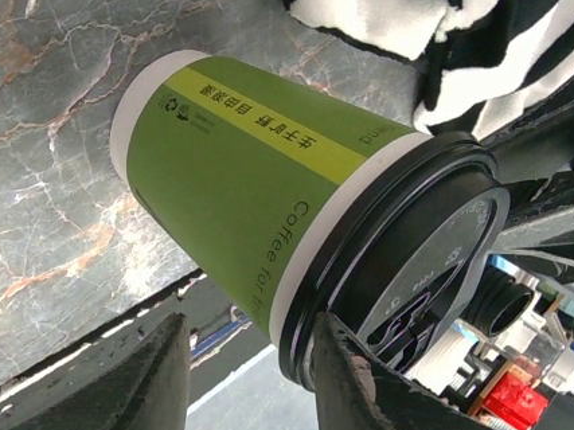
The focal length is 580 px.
### Which sits further from the lens, point 291,284 or point 58,42?
point 58,42

### Which of these is closer to the viewer: point 364,74 or point 316,109?
point 316,109

### I'm wondering how far point 316,109 is from point 291,284.
59mm

### checking depth order, point 132,269 or point 4,333 nearer the camera?
point 4,333

### Does the gap between the lens and point 242,147 exceed 90mm?
yes

